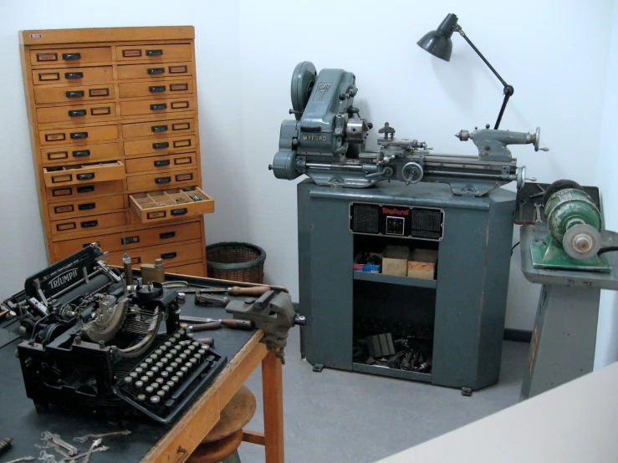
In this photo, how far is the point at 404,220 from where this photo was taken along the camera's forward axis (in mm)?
2816

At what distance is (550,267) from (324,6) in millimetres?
1926

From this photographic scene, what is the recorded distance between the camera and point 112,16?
3.35 meters

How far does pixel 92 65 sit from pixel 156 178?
63 cm

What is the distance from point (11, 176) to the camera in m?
3.29

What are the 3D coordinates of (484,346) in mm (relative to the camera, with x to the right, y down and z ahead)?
(806, 528, 2906)

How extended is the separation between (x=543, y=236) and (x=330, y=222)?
0.99m

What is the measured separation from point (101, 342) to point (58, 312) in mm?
230

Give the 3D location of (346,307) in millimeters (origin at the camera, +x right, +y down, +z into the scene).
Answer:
(180, 363, 3035)

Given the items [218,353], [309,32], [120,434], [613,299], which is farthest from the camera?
[309,32]

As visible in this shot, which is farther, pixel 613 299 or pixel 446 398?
pixel 446 398

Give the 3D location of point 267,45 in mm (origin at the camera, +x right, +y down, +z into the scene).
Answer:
(-229, -1021, 3473)

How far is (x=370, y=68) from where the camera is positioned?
10.8 ft

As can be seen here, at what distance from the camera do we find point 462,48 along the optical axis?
10.2 ft

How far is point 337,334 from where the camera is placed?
310cm

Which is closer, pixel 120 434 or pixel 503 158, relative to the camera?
pixel 120 434

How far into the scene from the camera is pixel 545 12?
2.97 m

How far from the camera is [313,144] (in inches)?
114

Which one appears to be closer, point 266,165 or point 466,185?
point 466,185

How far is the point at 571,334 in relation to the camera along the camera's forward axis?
6.88ft

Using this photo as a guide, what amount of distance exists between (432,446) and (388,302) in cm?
295

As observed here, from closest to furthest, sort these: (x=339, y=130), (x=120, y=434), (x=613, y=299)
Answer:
(x=120, y=434)
(x=613, y=299)
(x=339, y=130)

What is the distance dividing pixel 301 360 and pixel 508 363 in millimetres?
1062
